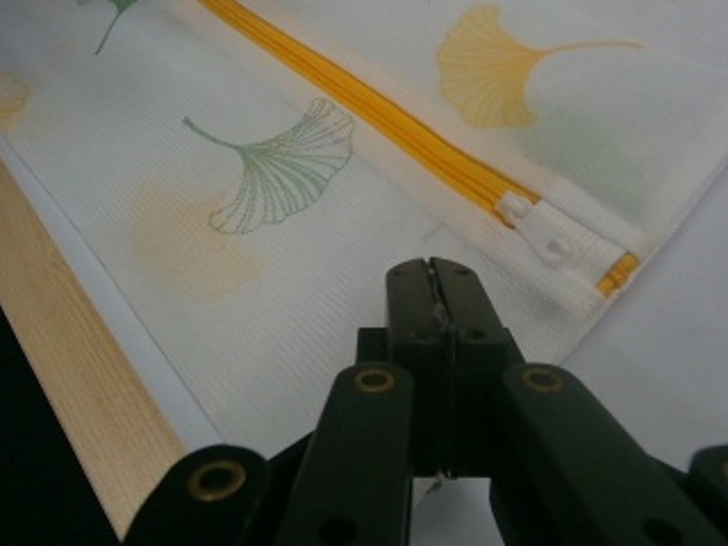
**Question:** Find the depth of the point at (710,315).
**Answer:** The point at (710,315) sits about 112mm away.

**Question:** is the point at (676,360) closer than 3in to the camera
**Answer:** No

